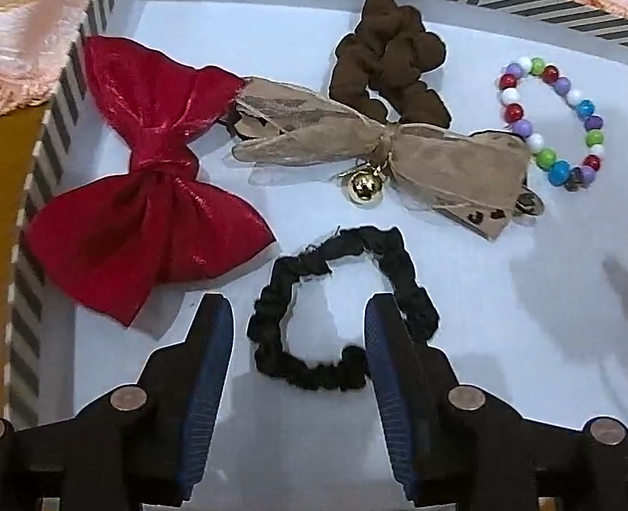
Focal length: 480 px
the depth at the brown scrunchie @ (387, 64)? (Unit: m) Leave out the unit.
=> 0.191
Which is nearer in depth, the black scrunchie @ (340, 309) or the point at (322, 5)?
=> black scrunchie @ (340, 309)
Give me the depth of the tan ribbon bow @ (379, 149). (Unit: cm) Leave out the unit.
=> 17.8
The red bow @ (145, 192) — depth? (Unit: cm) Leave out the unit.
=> 15.7
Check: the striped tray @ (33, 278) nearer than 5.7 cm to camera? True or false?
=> False
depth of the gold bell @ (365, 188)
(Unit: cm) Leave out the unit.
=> 18.3
